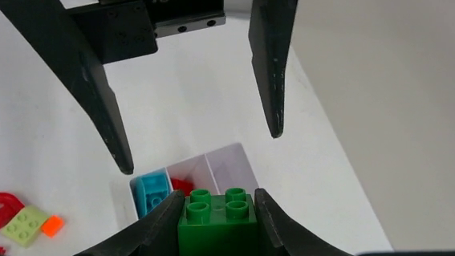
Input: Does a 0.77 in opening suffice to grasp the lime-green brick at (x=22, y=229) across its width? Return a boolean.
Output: false
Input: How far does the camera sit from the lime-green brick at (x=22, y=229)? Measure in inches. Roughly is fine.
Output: 15
